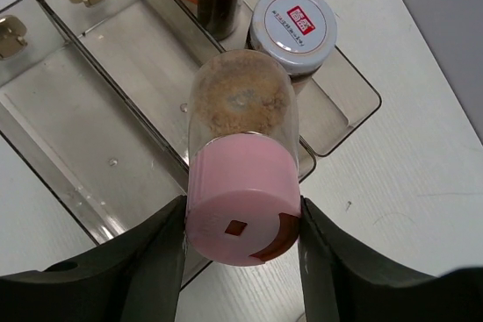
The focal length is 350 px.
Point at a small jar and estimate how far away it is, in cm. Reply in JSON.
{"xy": [291, 28], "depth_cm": 23.5}
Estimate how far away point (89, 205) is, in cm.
28.5
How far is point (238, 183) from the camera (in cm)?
12.2
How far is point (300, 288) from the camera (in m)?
0.306
